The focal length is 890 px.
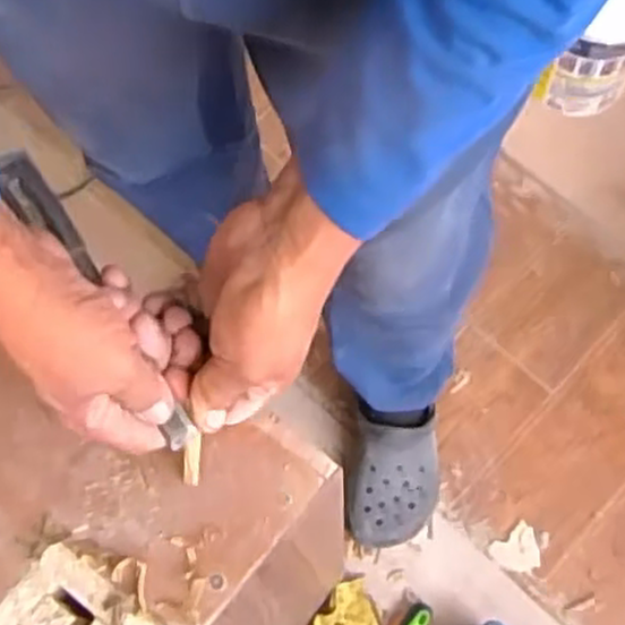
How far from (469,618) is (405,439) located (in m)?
0.229

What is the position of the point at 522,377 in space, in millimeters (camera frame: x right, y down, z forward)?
(283, 88, 1187)

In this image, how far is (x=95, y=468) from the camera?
1.699 ft

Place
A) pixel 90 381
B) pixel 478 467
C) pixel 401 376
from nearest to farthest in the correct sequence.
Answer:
pixel 90 381 → pixel 401 376 → pixel 478 467

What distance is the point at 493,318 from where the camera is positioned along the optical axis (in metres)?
1.217

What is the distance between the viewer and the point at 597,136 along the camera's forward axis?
1311 mm

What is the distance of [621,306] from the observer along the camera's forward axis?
4.021ft

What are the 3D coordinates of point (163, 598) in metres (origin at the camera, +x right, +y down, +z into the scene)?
(-0.083, 0.160, 0.490)

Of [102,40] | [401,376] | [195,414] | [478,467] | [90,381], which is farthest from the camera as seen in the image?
[478,467]

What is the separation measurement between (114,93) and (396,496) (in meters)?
0.598

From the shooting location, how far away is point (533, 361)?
46.99 inches

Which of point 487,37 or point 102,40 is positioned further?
point 102,40

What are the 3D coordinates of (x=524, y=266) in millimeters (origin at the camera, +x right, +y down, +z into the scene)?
(299, -64, 1250)

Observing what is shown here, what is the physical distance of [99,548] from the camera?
50.1 centimetres

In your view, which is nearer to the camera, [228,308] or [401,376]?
[228,308]

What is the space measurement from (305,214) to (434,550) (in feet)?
2.503

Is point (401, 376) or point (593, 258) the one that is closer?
point (401, 376)

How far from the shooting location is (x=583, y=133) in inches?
51.60

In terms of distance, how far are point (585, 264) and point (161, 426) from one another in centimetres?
89.6

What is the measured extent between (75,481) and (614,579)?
798mm

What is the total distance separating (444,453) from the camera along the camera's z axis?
115.2cm

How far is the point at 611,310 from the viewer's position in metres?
1.221

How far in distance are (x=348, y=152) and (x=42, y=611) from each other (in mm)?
302
